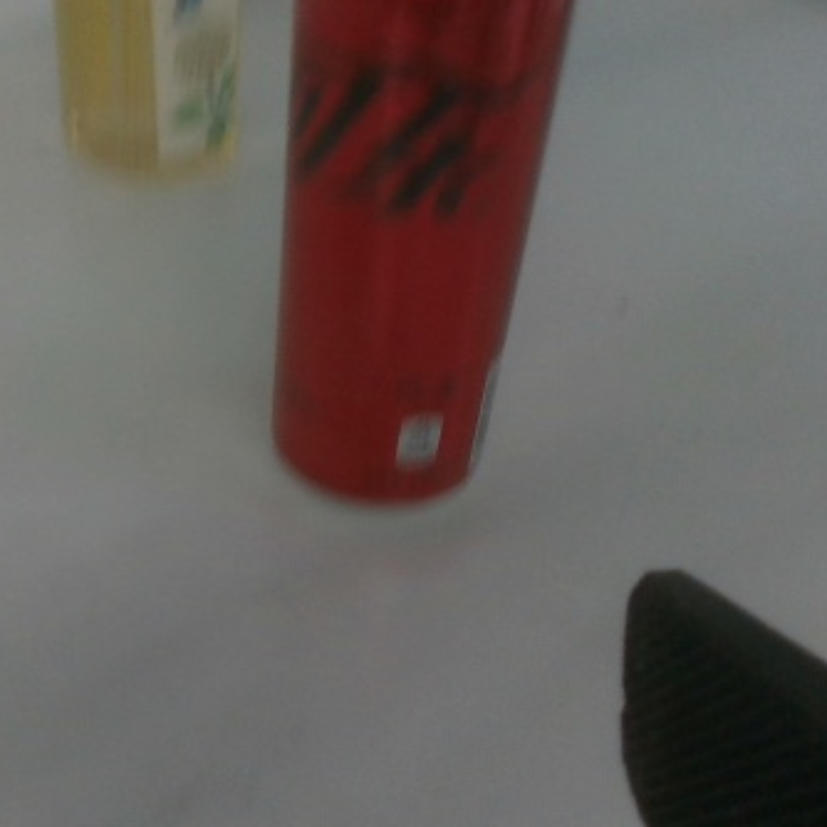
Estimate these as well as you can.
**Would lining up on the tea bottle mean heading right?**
nope

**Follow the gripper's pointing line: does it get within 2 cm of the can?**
nope

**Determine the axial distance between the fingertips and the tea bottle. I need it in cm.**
33.5 cm

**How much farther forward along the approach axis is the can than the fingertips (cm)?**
12.2 cm

